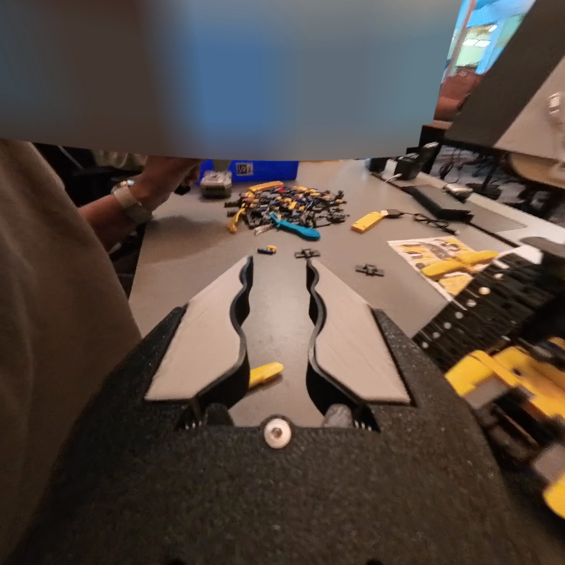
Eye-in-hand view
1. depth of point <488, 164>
Point <488, 164> sits about 3449 millimetres away.
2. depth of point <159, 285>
Point <159, 285> sits about 292 millimetres away.
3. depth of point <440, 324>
Point <440, 324> sits about 188 millimetres away.
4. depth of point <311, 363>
Point <311, 363> sits about 73 millimetres away.
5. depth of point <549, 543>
Point <549, 543> sits about 136 millimetres away.
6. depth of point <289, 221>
Point <289, 221> sits about 427 millimetres away.
